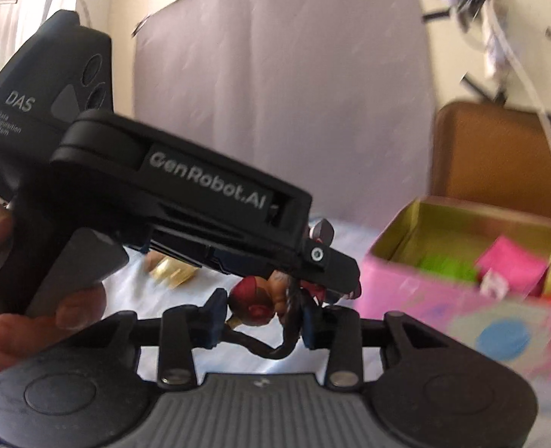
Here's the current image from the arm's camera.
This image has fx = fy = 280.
### Tell me how far into the scene point (169, 353) sits, measured from the camera. Answer in centimeters. Write numbers in words.
Six centimetres

### Tell which is farther away: point (135, 326) or point (280, 334).
Point (280, 334)

### Let me check the distance from point (280, 334) to point (169, 353). Answer in centimeters. Write numbers in words.
Nineteen centimetres

### Find the distance between point (413, 96) and the camera. Answer in centimeters. Write numbers in words.
Forty-two centimetres

### What distance is point (168, 286) from the camera at (centimeters)? Write numbers in words.
Thirty-two centimetres

